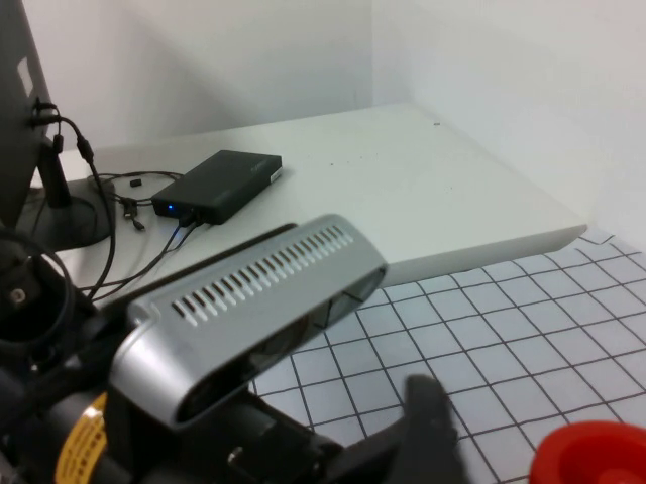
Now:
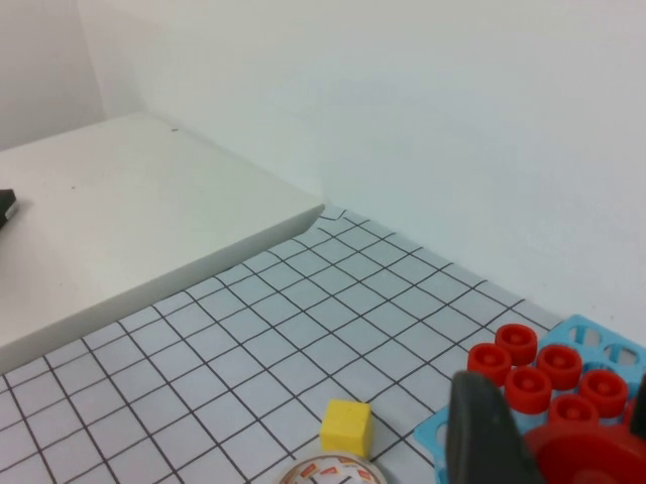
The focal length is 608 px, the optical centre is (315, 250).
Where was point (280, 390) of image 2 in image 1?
[500, 412]
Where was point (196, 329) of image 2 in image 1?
[421, 323]
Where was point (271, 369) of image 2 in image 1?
[494, 386]
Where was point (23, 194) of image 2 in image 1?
[288, 162]
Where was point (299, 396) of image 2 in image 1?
[521, 425]
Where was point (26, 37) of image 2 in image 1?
[320, 20]
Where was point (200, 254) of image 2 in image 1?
[439, 249]
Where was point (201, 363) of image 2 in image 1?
[420, 358]
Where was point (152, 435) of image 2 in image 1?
[360, 414]
